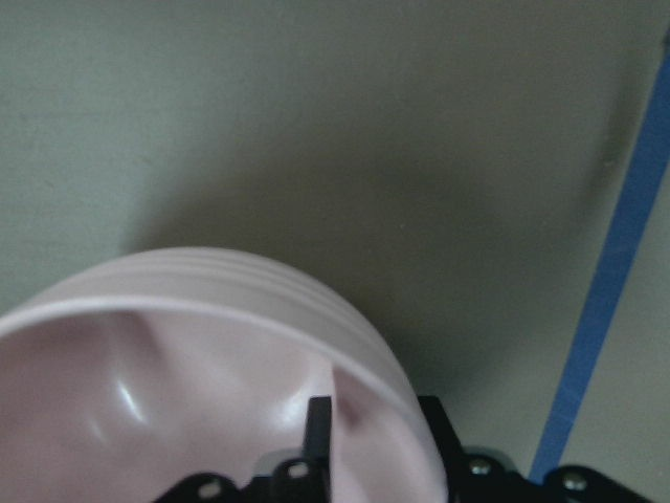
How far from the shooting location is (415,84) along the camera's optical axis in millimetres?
118

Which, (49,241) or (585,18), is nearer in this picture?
(585,18)

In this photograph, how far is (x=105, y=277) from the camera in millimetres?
102

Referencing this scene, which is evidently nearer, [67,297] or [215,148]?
[67,297]

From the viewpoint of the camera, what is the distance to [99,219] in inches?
5.46

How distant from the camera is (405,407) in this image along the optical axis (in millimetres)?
104

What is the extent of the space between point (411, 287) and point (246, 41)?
8.1cm

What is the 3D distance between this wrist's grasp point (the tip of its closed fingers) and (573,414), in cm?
7.2

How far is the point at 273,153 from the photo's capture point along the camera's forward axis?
0.127 m

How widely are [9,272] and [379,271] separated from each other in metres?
0.113

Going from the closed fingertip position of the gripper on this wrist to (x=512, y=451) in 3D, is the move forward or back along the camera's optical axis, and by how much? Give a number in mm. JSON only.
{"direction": "forward", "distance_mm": 20}

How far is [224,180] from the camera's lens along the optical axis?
0.431ft

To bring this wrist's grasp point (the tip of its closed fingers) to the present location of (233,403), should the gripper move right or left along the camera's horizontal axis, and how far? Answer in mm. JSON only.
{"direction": "left", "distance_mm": 47}

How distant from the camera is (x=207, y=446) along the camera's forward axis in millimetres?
167

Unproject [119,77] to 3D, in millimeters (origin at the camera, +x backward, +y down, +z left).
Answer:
(-119, -43, 53)

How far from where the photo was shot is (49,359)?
133mm

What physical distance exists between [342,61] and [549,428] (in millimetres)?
144

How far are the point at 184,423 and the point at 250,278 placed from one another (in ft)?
0.287

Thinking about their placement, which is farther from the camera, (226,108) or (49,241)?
(49,241)

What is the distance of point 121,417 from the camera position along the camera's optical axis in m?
0.155

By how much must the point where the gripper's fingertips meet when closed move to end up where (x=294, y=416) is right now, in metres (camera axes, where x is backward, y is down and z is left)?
(-0.006, -0.002, 0.026)

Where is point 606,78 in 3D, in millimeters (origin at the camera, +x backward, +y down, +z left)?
(-116, -42, -64)

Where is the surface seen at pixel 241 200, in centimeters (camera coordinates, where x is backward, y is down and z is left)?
(-13.4, -1.4, 2.6)

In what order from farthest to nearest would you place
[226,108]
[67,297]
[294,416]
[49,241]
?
[294,416], [49,241], [226,108], [67,297]

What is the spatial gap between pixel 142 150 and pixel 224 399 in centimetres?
8.7

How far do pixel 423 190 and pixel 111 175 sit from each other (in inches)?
3.33

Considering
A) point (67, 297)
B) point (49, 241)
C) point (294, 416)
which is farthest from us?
point (294, 416)
